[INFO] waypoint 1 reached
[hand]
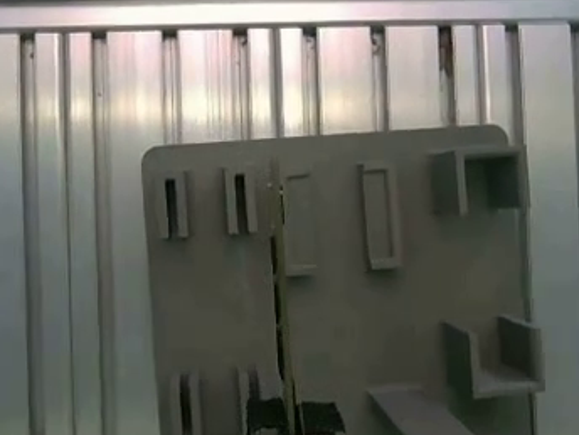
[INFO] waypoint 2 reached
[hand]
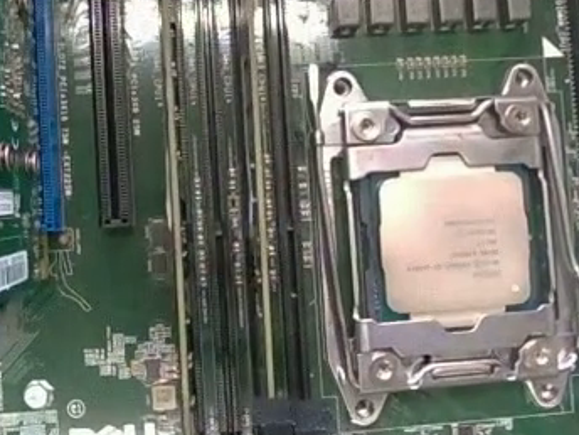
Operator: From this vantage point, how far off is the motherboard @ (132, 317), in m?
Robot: around 0.19 m
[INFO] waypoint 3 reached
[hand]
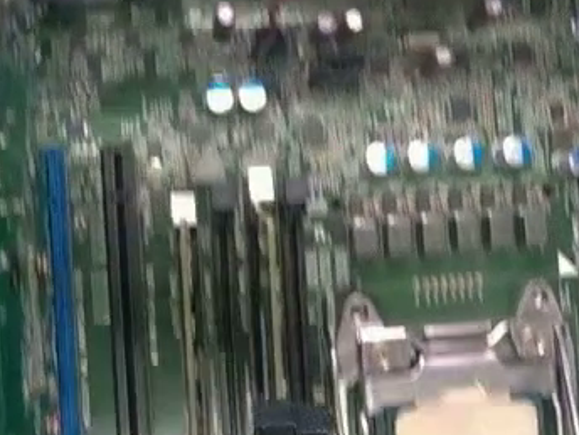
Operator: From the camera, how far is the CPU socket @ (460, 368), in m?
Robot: around 0.20 m
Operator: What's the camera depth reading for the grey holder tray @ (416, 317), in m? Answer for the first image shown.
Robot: around 0.38 m
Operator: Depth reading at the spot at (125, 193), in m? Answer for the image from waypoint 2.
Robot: around 0.19 m
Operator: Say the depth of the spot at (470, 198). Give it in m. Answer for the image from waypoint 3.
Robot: around 0.21 m
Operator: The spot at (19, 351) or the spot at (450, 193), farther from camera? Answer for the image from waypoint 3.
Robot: the spot at (450, 193)
